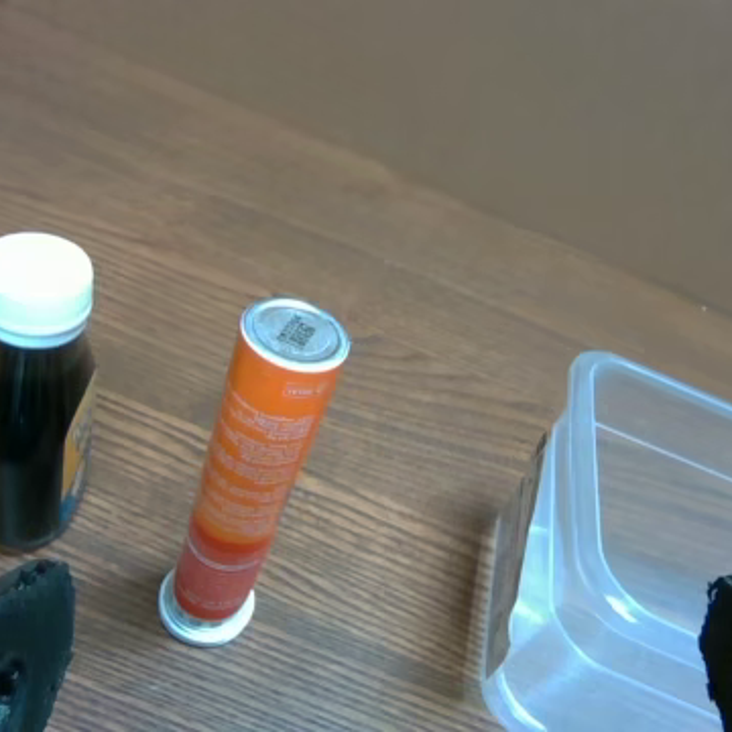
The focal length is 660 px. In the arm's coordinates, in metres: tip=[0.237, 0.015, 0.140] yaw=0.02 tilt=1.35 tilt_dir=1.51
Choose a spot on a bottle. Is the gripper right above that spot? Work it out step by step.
Bottle: at (29, 409)
Spot straight below the gripper: below the picture
Gap right in the picture ≈ -0.081 m
Gap up in the picture ≈ 0.088 m
Picture right, in the arm's axes = (cos(yaw), sin(yaw)) = (cos(0.02), sin(0.02)) = (1.000, 0.020)
Picture up, in the arm's axes = (-sin(yaw), cos(yaw)) = (-0.020, 1.000)
Move = gap right × picture right + gap up × picture up = -0.081 × (1.000, 0.020) + 0.088 × (-0.020, 1.000) = (-0.083, 0.086) m
Target = tip + move = (0.237, 0.015) + (-0.083, 0.086) = (0.154, 0.101) m
Length of the move = √((-0.083)² + 0.086²) = 0.120 m
Lined up (within 0.02 m)? 0.120 ≥ 0.02, so no
